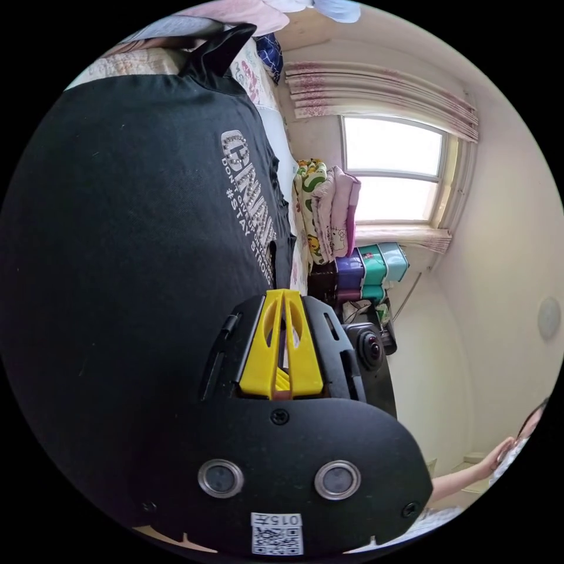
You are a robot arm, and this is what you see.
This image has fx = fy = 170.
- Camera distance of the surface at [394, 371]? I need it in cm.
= 177
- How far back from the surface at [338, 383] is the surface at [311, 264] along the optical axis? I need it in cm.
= 158
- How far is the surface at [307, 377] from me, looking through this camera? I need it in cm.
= 6
